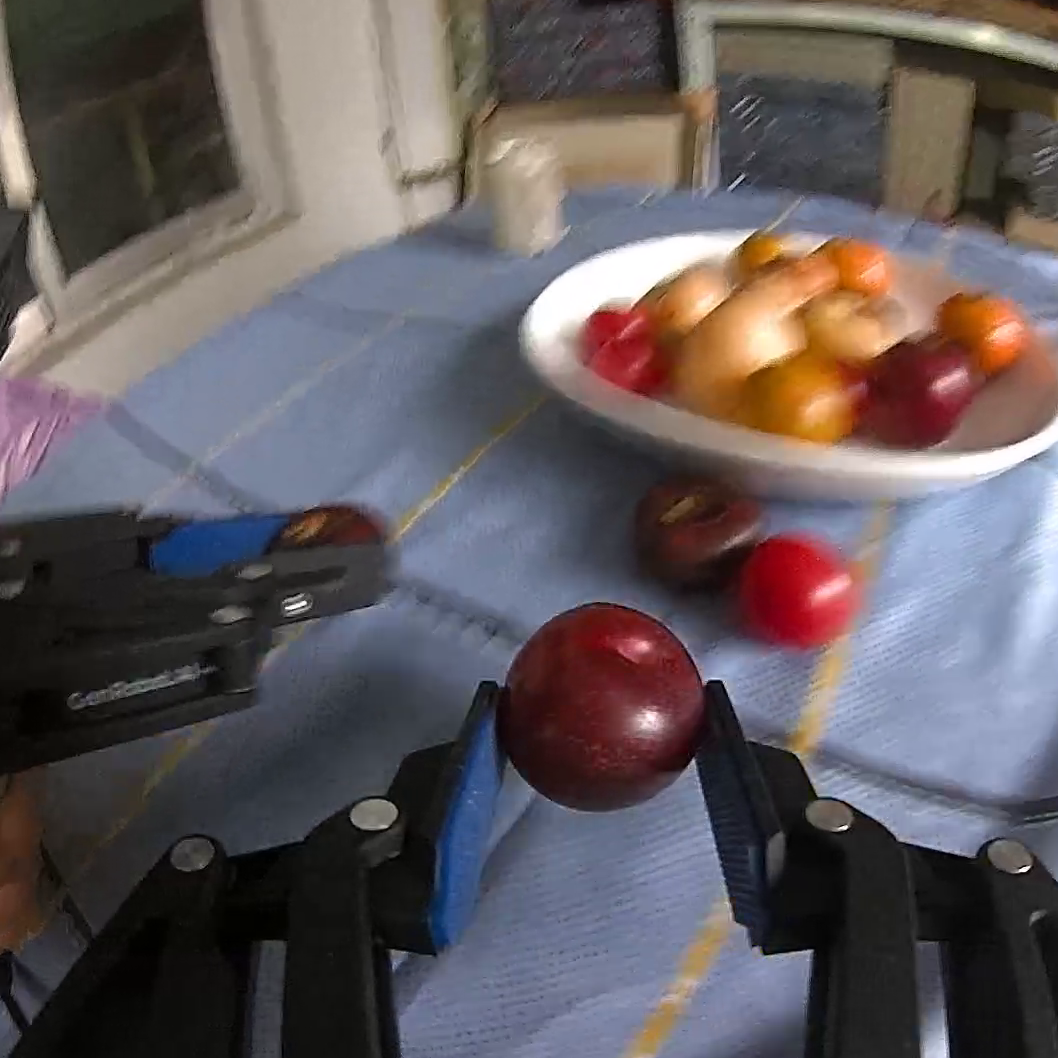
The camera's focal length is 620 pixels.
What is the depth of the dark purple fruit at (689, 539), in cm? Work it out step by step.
True span ≈ 3.6 cm
Opposite edges: (665, 585), (720, 483)
Span in pixels = sqrt((720 - 665)^2 + (585 - 483)^2) = 116 px
Depth = focal length * true span / span in pixels = 620 * 3.6 / 116 = 19.2 cm
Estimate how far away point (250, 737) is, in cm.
15.8
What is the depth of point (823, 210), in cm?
51.3
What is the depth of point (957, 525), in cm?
19.4
